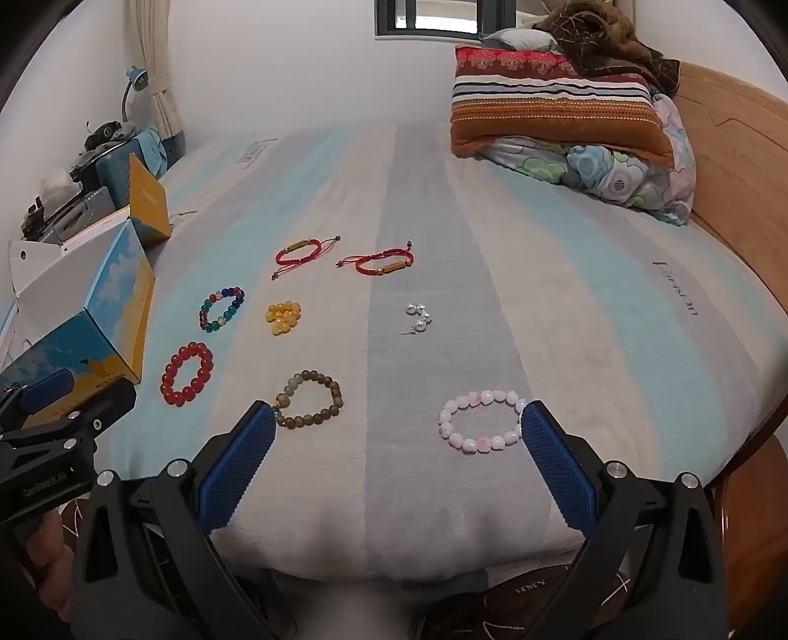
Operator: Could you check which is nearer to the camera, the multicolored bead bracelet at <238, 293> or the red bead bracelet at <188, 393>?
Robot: The red bead bracelet
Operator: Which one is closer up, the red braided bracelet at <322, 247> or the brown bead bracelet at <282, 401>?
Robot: The brown bead bracelet
